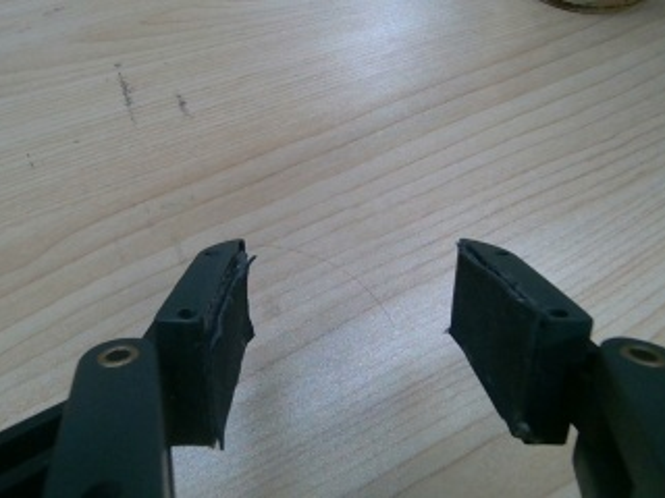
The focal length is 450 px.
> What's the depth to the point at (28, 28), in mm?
210 mm.
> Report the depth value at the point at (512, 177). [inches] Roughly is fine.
7 in.
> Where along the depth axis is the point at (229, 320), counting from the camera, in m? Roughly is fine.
0.08 m.
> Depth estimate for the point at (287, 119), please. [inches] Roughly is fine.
7 in.
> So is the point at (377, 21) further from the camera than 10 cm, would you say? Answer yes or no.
Yes.
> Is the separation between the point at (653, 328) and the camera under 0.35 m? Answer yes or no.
Yes.
